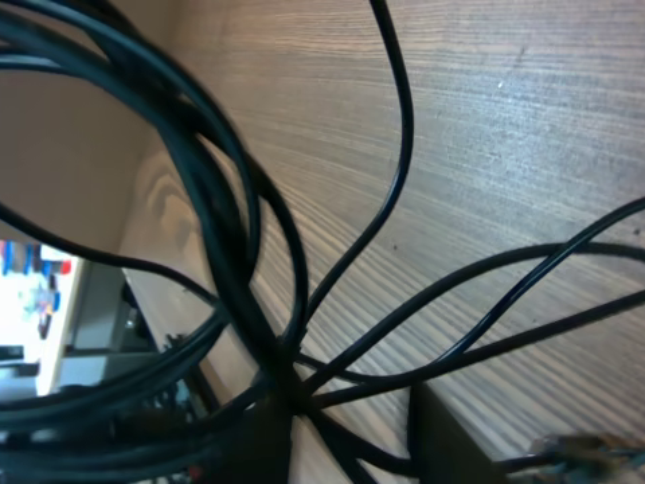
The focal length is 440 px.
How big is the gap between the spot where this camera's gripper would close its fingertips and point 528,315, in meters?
0.14

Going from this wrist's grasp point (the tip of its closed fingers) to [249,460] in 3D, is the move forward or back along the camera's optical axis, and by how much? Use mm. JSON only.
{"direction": "back", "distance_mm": 31}

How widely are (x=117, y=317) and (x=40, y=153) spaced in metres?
1.72

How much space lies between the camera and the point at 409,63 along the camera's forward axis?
0.29m

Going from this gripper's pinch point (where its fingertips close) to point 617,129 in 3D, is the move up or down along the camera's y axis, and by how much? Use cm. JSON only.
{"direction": "up", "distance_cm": 8.4}

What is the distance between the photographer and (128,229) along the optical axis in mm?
847

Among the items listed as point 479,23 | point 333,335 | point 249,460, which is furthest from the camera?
point 333,335

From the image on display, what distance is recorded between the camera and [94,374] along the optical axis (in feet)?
7.56

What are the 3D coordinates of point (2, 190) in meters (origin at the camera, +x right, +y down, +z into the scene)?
(-0.536, -0.087, 0.772)

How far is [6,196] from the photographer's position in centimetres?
77.9

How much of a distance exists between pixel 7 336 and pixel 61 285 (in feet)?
1.47

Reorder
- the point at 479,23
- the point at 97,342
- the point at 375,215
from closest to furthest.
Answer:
the point at 479,23 < the point at 375,215 < the point at 97,342

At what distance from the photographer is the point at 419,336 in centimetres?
25.6

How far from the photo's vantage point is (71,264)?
1.97m

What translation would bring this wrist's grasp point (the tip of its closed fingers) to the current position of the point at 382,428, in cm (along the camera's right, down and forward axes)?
(3.0, 8.2, 17.6)

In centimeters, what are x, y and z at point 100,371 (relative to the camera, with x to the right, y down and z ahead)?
(-113.0, 66.4, 231.6)

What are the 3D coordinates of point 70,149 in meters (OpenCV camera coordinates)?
(-0.435, -0.160, 0.789)

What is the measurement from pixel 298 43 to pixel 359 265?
0.24 meters

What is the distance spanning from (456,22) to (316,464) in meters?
0.32

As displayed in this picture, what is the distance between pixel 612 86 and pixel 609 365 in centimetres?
12.3

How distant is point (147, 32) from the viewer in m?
0.77

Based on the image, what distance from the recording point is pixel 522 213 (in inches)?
8.39

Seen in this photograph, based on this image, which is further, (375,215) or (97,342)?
(97,342)

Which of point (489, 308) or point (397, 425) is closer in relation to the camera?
point (489, 308)

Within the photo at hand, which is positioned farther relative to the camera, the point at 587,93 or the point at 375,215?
the point at 375,215

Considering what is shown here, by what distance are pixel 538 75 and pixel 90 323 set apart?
95.55 inches

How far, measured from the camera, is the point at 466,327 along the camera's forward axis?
0.757 ft
